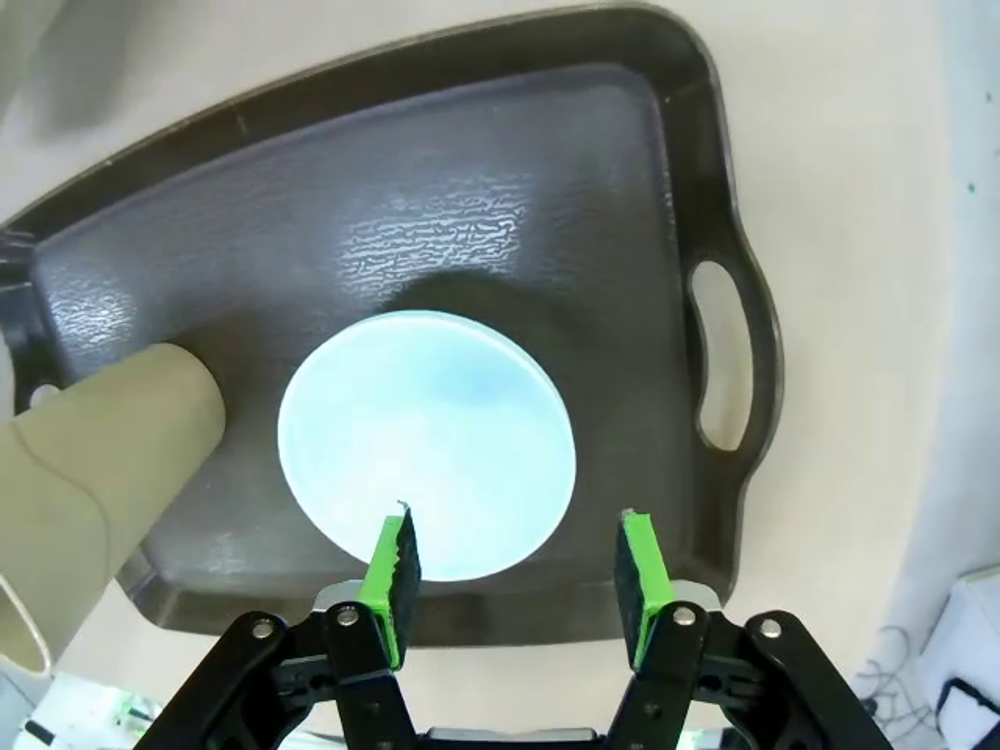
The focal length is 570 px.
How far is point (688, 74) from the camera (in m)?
0.18
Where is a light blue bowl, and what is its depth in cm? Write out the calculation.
Position in the image: (425, 444)
Opposite edges: (281, 401), (572, 486)
Size in the image = √((572 - 281)² + (486 - 401)²) = 303 px
Real size ≈ 11.2 cm
Distance from the camera = focal length × real size / size in the image = 570 × 11.2 / 303 = 21.1 cm
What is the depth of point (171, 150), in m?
0.20
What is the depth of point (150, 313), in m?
0.25
